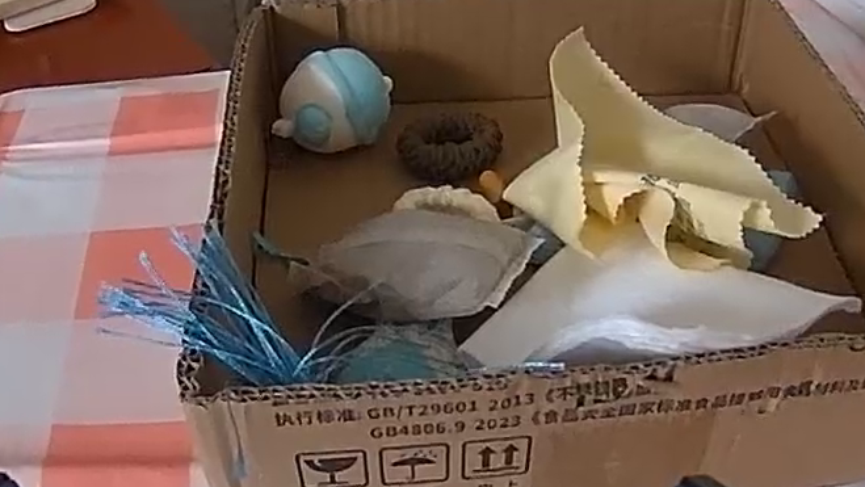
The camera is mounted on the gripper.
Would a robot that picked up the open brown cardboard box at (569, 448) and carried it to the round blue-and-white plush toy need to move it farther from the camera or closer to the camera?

farther

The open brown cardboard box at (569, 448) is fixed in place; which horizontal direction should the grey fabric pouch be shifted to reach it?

right

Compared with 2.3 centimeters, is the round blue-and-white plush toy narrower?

no

